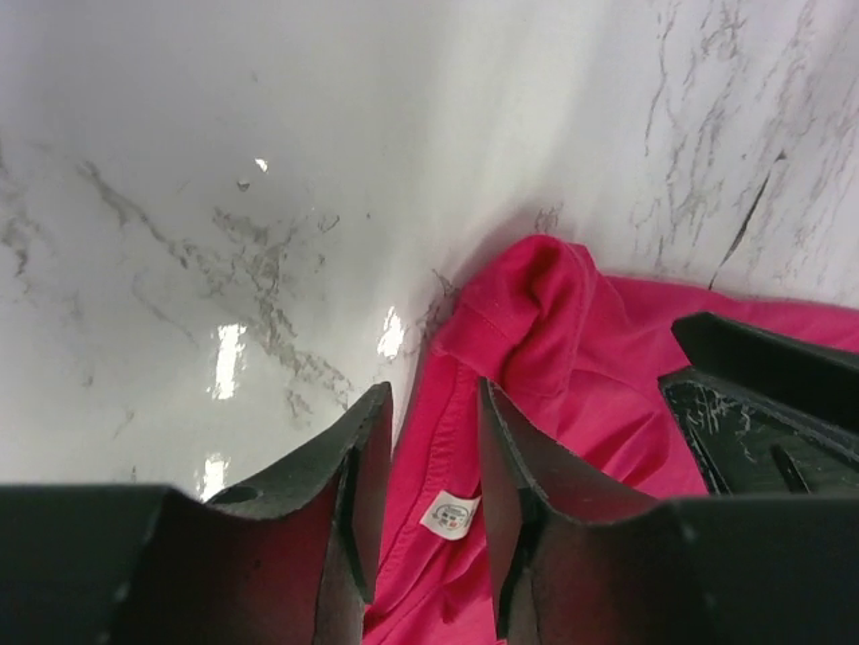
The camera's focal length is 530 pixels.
**Question:** Give the coordinates of the white label relative to where the fingertips meet when the gripper is closed, in cm, camera axes x right, y up, z backward.
**Answer:** (0.7, -6.7, -8.4)

